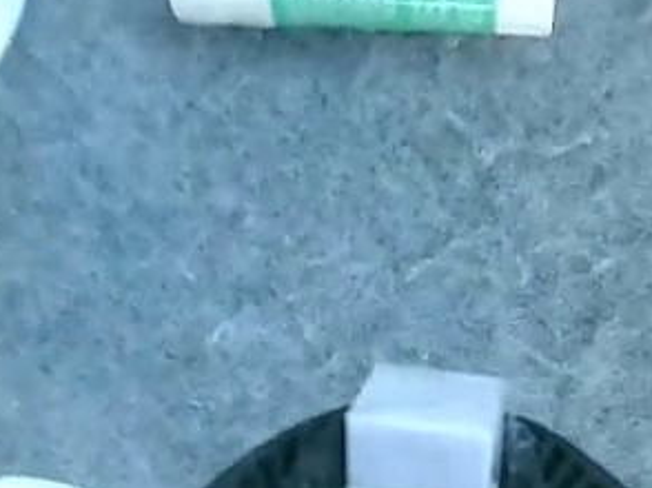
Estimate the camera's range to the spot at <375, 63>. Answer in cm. Depth: 22.9 cm.
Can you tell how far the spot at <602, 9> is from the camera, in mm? The camera is 220 mm from the spot at <602, 9>.
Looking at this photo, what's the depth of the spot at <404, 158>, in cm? The depth is 23.1 cm.
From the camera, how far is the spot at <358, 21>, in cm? Close to 21.6 cm.
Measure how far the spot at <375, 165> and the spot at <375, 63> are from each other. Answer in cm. Around 2.3 cm, point to point.
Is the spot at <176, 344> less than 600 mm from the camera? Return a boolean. True
